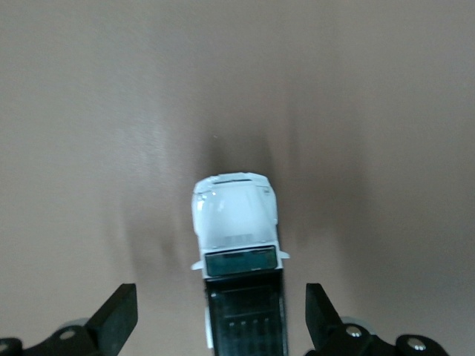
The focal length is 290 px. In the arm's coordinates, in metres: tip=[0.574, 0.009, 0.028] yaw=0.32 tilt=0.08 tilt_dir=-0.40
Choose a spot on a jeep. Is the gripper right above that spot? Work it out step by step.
Jeep: pixel (237, 219)
Where the gripper would land: (221, 289)
Offset right in the picture ≈ 0.010 m
Offset up in the picture ≈ 0.040 m
Picture right, in the arm's axes = (cos(yaw), sin(yaw)) = (cos(0.32), sin(0.32)) = (0.949, 0.315)
Picture up, in the arm's axes = (-sin(yaw), cos(yaw)) = (-0.315, 0.949)
Move = offset right * picture right + offset up * picture up = 0.010 * (0.949, 0.315) + 0.040 * (-0.315, 0.949) = (-0.003, 0.041) m
Goal = tip + move = (0.574, 0.009) + (-0.003, 0.041) = (0.571, 0.050) m
Distance to move = sqrt((-0.003)^2 + 0.041^2) = 0.041 m
Lined up (within 0.02 m)? 0.041 >= 0.02, so no
